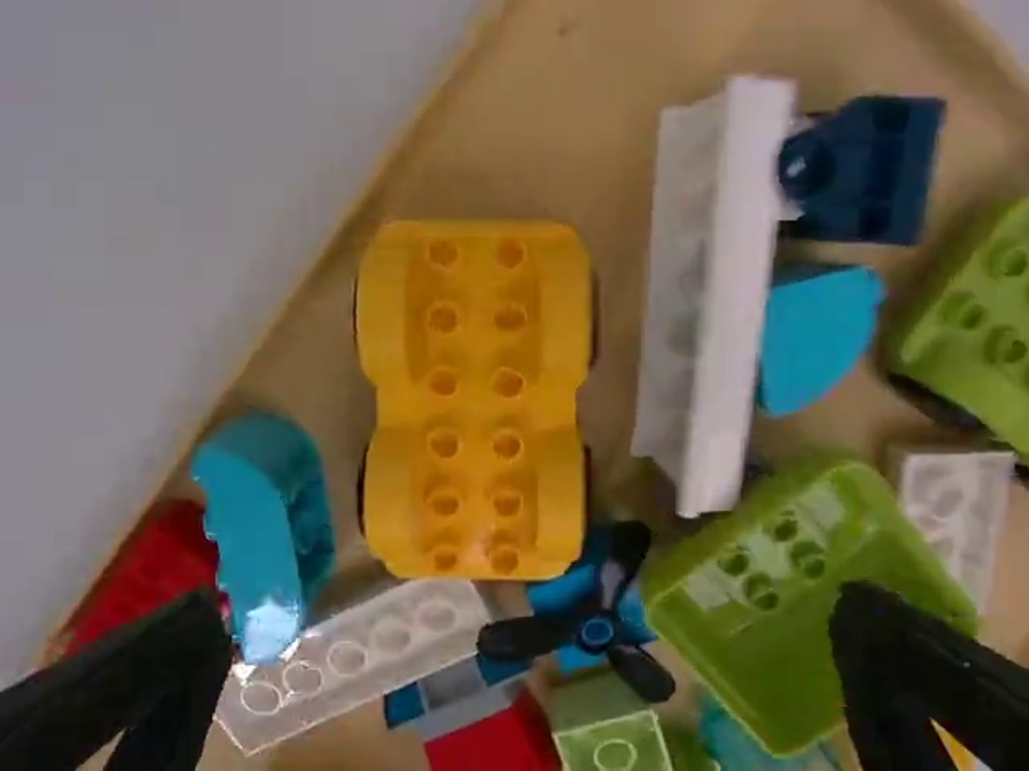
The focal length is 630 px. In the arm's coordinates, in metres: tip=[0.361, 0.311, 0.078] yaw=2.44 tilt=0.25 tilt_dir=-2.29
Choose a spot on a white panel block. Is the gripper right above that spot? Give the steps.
White panel block: at (708, 289)
Where the gripper would land: (529, 469)
Gap right in the picture ≈ 0.039 m
Gap up in the picture ≈ 0.046 m
Picture right, in the arm's axes = (cos(yaw), sin(yaw)) = (cos(2.44), sin(2.44)) = (-0.764, 0.645)
Picture up, in the arm's axes = (-sin(yaw), cos(yaw)) = (-0.645, -0.764)
Move = gap right × picture right + gap up × picture up = 0.039 × (-0.764, 0.645) + 0.046 × (-0.645, -0.764) = (-0.059, -0.010) m
Goal = tip + move = (0.361, 0.311) + (-0.059, -0.010) = (0.302, 0.301) m
Distance to move = √((-0.059)² + (-0.010)²) = 0.060 m
Lined up (within 0.02 m)? 0.060 ≥ 0.02, so no
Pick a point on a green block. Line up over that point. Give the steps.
Green block: at (788, 587)
Where the gripper would land: (529, 469)
Gap right in the picture ≈ 0.075 m
Gap up in the picture ≈ -0.040 m
Picture right, in the arm's axes = (cos(yaw), sin(yaw)) = (cos(2.44), sin(2.44)) = (-0.764, 0.645)
Picture up, in the arm's axes = (-sin(yaw), cos(yaw)) = (-0.645, -0.764)
Move = gap right × picture right + gap up × picture up = 0.075 × (-0.764, 0.645) + (-0.040) × (-0.645, -0.764) = (-0.032, 0.079) m
Goal = tip + move = (0.361, 0.311) + (-0.032, 0.079) = (0.329, 0.390) m
Distance to move = √((-0.032)² + 0.079²) = 0.085 m
Already lined up (within 0.02 m)? 0.085 ≥ 0.02, so no
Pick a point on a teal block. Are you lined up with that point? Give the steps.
Teal block: at (266, 530)
Where the gripper would land: (529, 469)
Gap right in the picture ≈ -0.069 m
Gap up in the picture ≈ -0.015 m
Picture right, in the arm's axes = (cos(yaw), sin(yaw)) = (cos(2.44), sin(2.44)) = (-0.764, 0.645)
Picture up, in the arm's axes = (-sin(yaw), cos(yaw)) = (-0.645, -0.764)
Move = gap right × picture right + gap up × picture up = -0.069 × (-0.764, 0.645) + (-0.015) × (-0.645, -0.764) = (0.062, -0.033) m
Goal = tip + move = (0.361, 0.311) + (0.062, -0.033) = (0.423, 0.278) m
Distance to move = √(0.062² + (-0.033)²) = 0.070 m
Lined up (within 0.02 m)? 0.070 ≥ 0.02, so no
